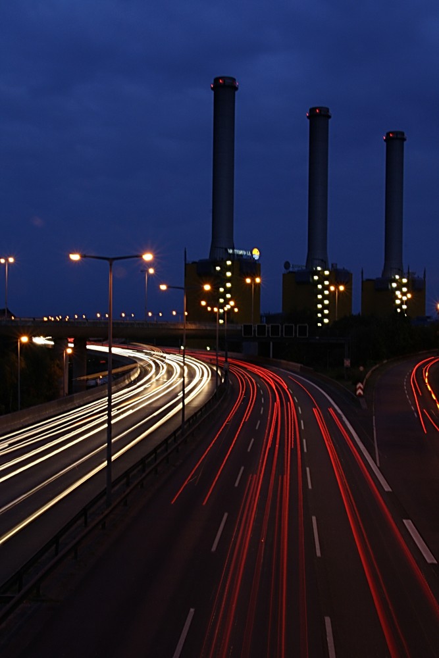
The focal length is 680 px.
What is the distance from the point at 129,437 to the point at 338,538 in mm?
21384

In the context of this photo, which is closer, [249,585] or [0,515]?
[249,585]

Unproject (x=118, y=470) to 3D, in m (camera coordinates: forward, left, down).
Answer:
(28.33, 4.25, 5.95)

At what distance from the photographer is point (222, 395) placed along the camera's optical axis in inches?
2250

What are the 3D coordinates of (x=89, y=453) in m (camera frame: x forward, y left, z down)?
(33.34, 6.43, 6.16)

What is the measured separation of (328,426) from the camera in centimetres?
4212

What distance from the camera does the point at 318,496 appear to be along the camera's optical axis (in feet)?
77.5

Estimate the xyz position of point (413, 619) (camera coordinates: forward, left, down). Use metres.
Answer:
(13.02, -3.73, 5.60)

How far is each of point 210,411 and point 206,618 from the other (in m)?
33.6

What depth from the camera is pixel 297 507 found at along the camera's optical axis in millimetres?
21984

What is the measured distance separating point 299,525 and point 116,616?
26.4 ft

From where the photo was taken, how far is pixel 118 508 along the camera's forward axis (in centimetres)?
2142

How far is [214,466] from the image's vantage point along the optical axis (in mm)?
29188

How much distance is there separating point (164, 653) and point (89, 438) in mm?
27888

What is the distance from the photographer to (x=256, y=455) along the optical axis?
3192 centimetres

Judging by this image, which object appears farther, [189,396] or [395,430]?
[189,396]

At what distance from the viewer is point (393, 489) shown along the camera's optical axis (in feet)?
82.4

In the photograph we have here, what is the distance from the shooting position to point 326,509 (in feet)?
71.5

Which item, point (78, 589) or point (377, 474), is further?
point (377, 474)

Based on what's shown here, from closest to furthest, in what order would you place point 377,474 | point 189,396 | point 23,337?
point 377,474
point 23,337
point 189,396

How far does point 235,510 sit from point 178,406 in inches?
1301

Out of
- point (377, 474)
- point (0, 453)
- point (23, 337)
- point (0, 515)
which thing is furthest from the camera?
point (23, 337)

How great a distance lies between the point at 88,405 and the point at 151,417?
36.6 ft
